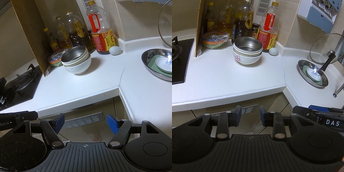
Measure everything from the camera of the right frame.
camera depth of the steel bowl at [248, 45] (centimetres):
40.9
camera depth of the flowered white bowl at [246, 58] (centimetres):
35.0
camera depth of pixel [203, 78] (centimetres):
31.4
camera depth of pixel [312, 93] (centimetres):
40.4
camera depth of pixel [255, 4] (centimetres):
45.7
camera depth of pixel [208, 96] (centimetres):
27.2
